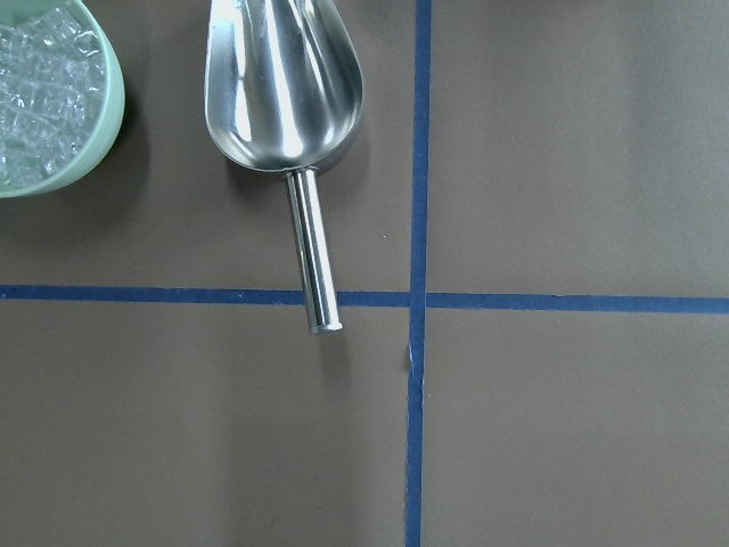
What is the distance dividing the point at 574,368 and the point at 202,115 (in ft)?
0.975

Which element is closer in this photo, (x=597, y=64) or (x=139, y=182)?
(x=597, y=64)

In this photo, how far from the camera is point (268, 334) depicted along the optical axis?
0.352 meters

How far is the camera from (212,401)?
35.4 centimetres

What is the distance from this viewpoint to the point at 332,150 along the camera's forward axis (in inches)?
11.99

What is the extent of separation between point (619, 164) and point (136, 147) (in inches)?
12.60

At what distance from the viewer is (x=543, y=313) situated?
1.110 ft

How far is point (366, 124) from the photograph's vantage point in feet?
1.145

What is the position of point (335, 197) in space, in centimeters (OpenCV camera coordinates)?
(-2.0, -4.9, 35.0)

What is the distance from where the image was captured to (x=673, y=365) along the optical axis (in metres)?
0.332

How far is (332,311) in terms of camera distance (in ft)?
0.962

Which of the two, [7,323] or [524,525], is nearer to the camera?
[524,525]

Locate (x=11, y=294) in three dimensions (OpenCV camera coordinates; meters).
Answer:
(-0.247, 0.016, 0.366)

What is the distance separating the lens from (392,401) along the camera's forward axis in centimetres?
34.5

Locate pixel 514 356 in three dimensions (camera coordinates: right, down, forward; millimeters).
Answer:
(96, 54, 339)

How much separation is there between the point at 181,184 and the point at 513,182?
0.726 ft

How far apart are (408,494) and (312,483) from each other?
63 mm

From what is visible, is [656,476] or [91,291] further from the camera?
[91,291]

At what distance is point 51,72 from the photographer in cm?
33.2

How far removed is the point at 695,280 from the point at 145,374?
14.35 inches

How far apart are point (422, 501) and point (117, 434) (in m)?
0.210
